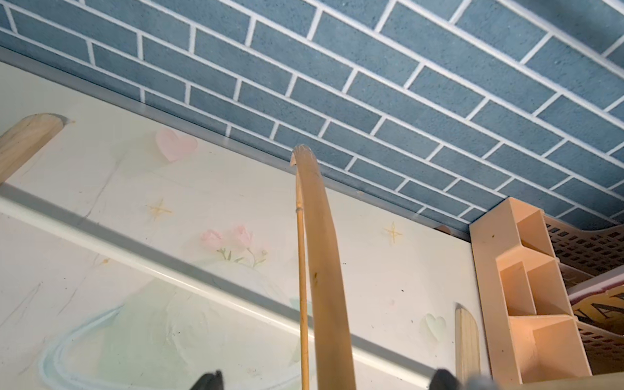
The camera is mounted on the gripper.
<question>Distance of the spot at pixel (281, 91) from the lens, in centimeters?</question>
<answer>About 42.2 cm</answer>
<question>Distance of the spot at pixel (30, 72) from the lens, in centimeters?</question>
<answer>About 43.3 cm</answer>
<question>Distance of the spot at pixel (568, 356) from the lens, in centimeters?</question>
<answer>About 40.9 cm</answer>
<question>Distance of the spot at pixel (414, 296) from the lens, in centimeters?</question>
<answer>About 46.6 cm</answer>
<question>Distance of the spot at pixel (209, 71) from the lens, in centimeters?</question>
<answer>About 41.9 cm</answer>
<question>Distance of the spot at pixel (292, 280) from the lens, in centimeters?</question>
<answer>About 41.5 cm</answer>
